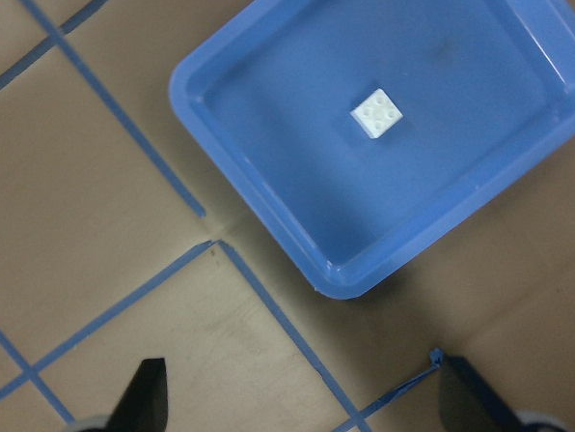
Query: Tell me the horizontal and vertical moves to align the end effector with the white block. Use a full sentence.
Result: The sideways and vertical offset from the gripper's axis to the white block is 8.3 centimetres right and 10.9 centimetres up.
Query: how far do the fingers have to go forward to get to the white block
Use a full sentence.
Result: Looking down the gripper's axis, the fingertips are behind the white block by 26.6 centimetres.
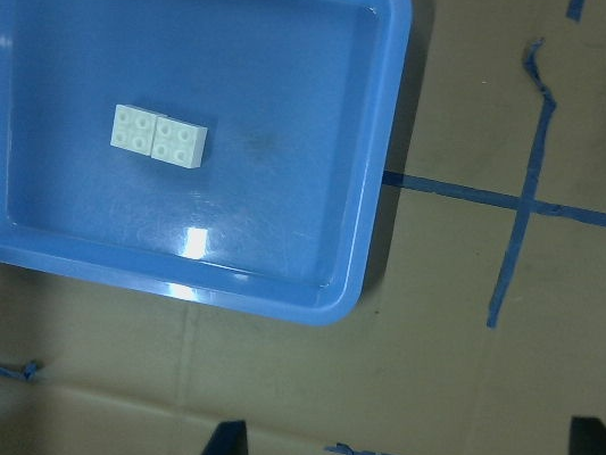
Query: Tell me the horizontal and vertical moves to align the end effector with the white block seen at 177,146. Use a full sentence.
Result: The sideways and vertical offset from the gripper's axis to the white block seen at 177,146 is 15.7 centimetres left and 10.2 centimetres up.
Query: how far do the fingers have to go forward to get to the white block seen at 177,146
Use a full sentence.
Result: Looking down the gripper's axis, the fingertips are behind the white block seen at 177,146 by 25.6 centimetres.
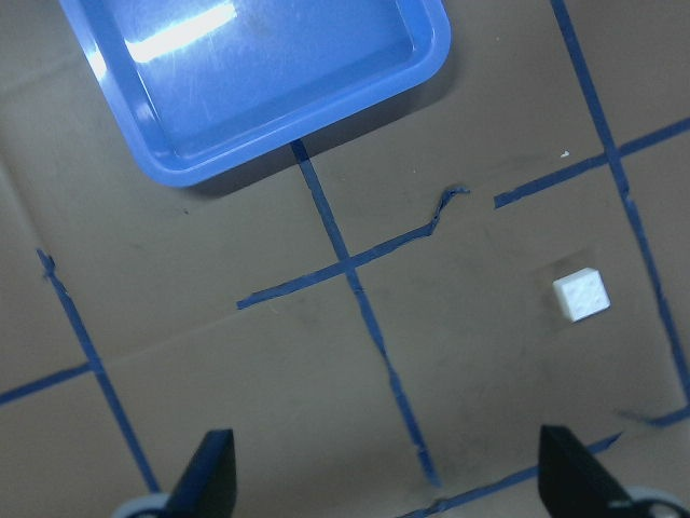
Query: Tell me the horizontal and vertical moves to align the end effector with the white block. Use a full sentence.
Result: The sideways and vertical offset from the gripper's axis to the white block is 17.8 centimetres right and 0.3 centimetres up.
Query: how far do the fingers have to go forward to get to the white block
Use a full sentence.
Result: Looking down the gripper's axis, the fingertips are behind the white block by 25.2 centimetres.
